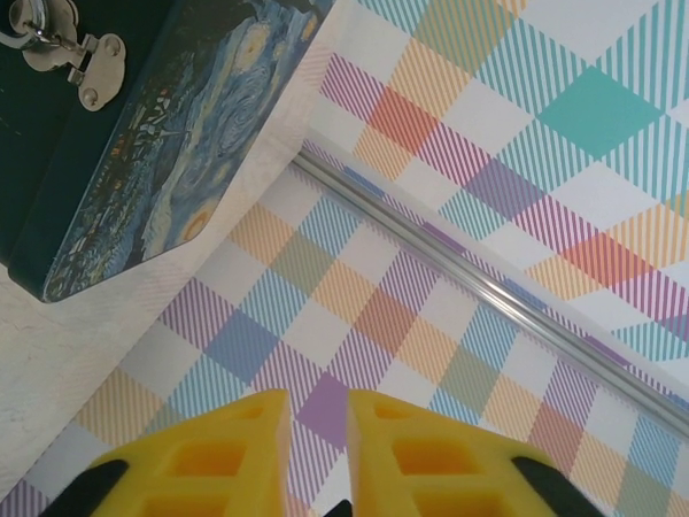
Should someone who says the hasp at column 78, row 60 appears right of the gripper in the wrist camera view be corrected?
yes
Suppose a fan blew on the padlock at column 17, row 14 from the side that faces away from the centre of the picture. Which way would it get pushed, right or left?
right
